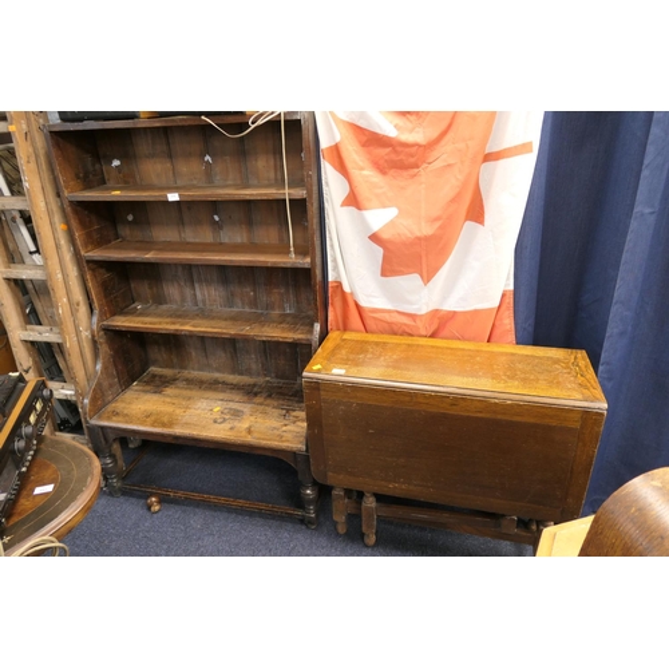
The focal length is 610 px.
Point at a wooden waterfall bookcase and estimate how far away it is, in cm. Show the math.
Position in the image: (200, 281)
Edges: (175, 117), (236, 502)
Size in the image = √((236 - 175)² + (502 - 117)²) = 390 px
True size ≈ 145.0 cm
Depth = focal length × true size / size in the image = 610 × 145.0 / 390 = 226.8 cm
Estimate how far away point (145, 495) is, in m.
2.42
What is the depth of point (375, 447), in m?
1.91
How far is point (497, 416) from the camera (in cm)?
175.0
